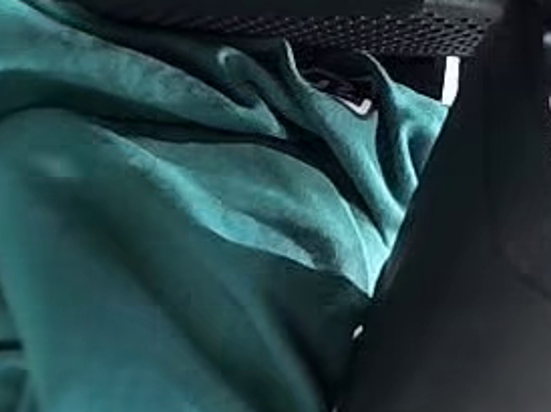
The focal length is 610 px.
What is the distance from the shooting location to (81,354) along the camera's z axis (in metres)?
0.083

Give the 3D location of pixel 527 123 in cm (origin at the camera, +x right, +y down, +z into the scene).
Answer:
(2.8, -0.9, 6.3)

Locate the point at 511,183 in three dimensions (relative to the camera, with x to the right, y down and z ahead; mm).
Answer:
(27, -2, 66)

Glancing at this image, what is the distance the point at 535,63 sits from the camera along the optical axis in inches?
2.53

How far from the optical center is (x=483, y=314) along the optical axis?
7.4 cm

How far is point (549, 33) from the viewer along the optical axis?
6.4 centimetres

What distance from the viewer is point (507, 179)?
66 mm

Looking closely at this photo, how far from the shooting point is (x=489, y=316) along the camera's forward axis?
0.073 meters

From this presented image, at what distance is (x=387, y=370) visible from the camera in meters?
0.087

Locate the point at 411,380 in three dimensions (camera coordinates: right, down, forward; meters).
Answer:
(0.019, 0.024, 0.084)

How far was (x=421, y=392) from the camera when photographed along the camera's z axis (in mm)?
84

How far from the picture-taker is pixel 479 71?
0.071 m
